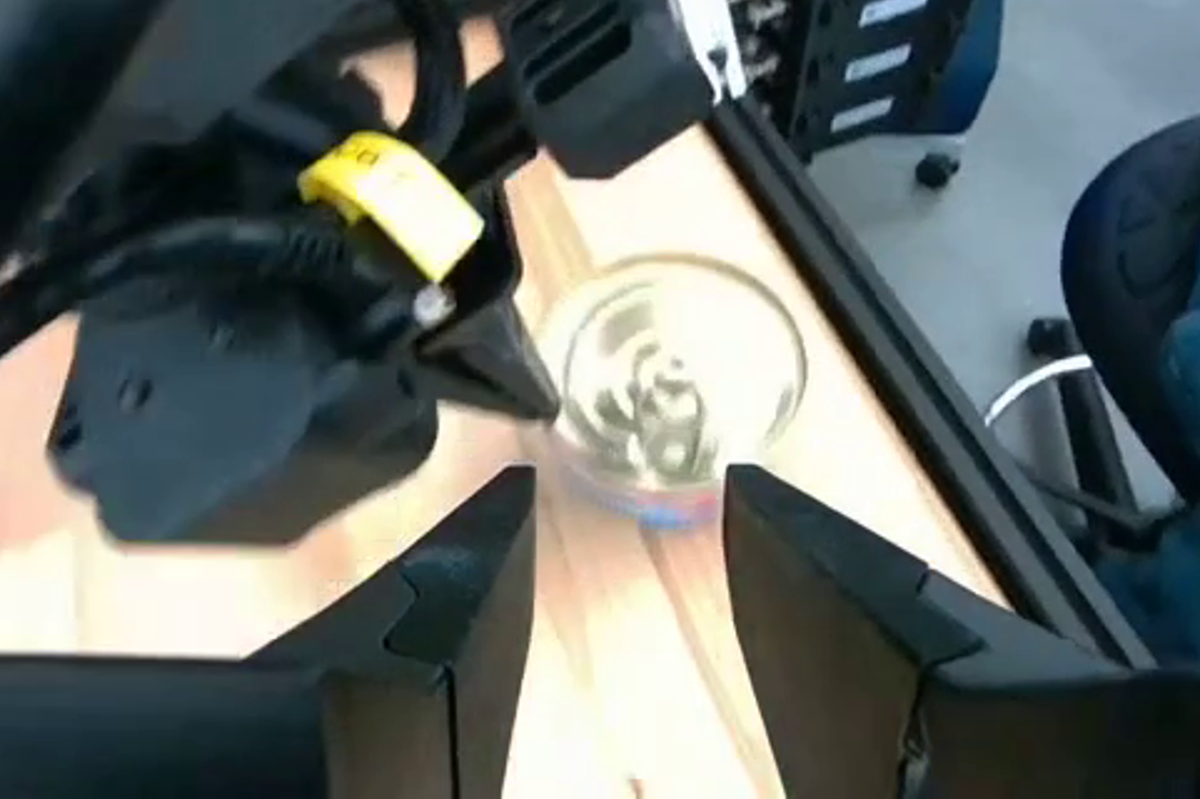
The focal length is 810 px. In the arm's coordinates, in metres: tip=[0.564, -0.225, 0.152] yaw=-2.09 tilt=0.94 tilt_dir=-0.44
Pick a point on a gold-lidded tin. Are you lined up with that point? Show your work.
Gold-lidded tin: at (669, 425)
Going straight down, the gripper lands at: (662, 713)
Gap right in the picture: about 0.008 m
Gap up in the picture: about 0.077 m
Picture right, in the arm's axes = (cos(yaw), sin(yaw)) = (cos(-2.09), sin(-2.09)) = (-0.496, -0.868)
Picture up, in the arm's axes = (-sin(yaw), cos(yaw)) = (0.868, -0.496)
Move = gap right * picture right + gap up * picture up = 0.008 * (-0.496, -0.868) + 0.077 * (0.868, -0.496) = (0.063, -0.045) m
New position = tip + move = (0.564, -0.225) + (0.063, -0.045) = (0.627, -0.270) m
Length of the move = sqrt(0.063^2 + (-0.045)^2) = 0.077 m
Lined up (within 0.02 m)? 0.077 >= 0.02, so no
